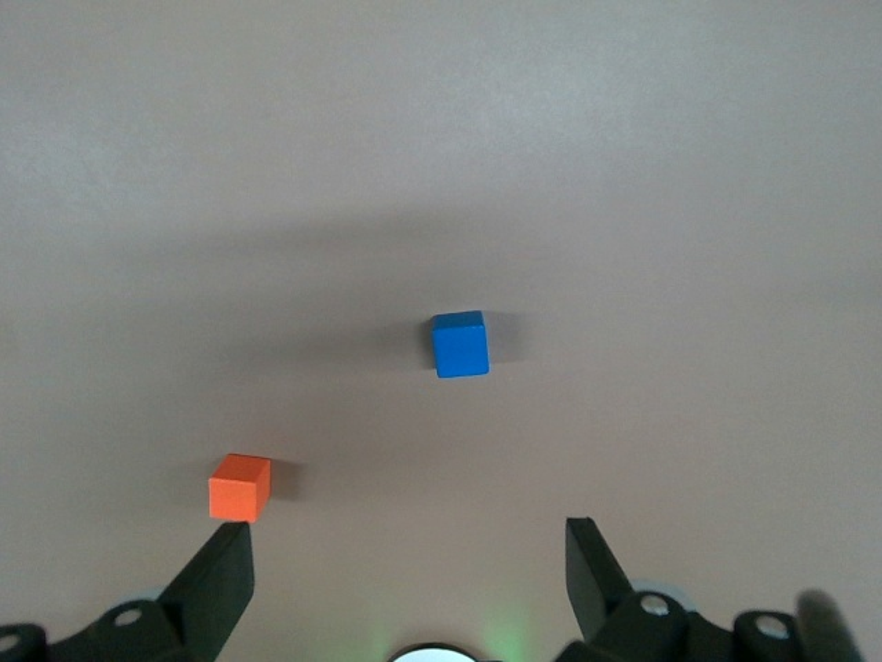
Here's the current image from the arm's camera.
To face the blue block @ column 459, row 344 head-on, the hand should translate 2.8 cm to the right and 1.1 cm up.
Distance from the claw tips to the orange-red cube @ column 240, row 486 is estimated at 44.6 cm.
